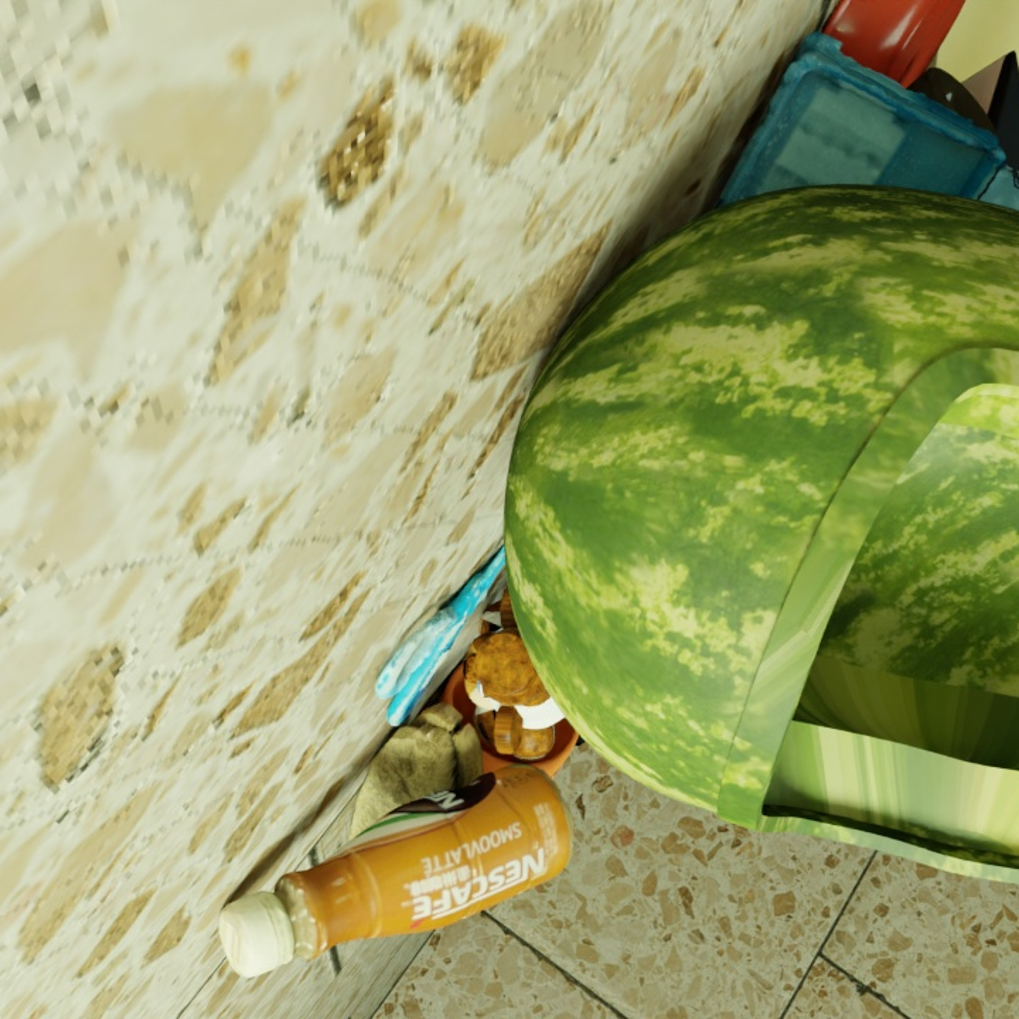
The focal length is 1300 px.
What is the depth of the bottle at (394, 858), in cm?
59.5
